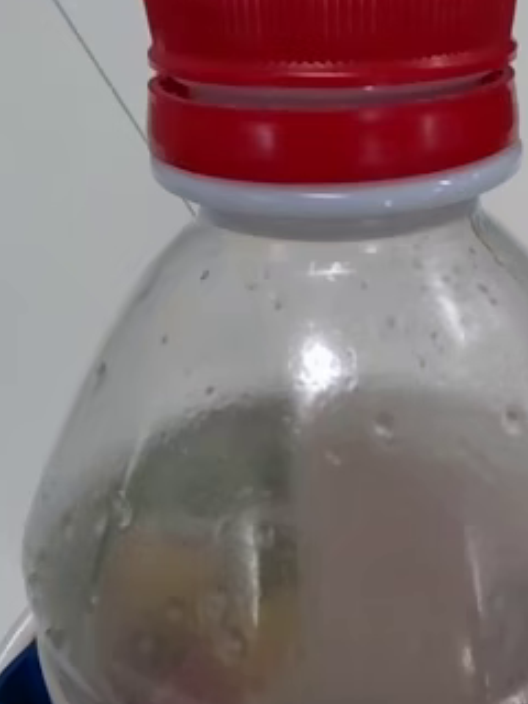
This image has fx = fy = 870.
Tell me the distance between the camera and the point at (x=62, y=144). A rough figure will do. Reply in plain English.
Somewhere near 585mm.
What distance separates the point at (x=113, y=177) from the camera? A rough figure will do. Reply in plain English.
Close to 571mm.
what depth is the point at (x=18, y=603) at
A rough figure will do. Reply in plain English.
Roughly 462mm from the viewpoint.
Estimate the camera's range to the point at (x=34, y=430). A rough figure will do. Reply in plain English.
The depth is 501mm.
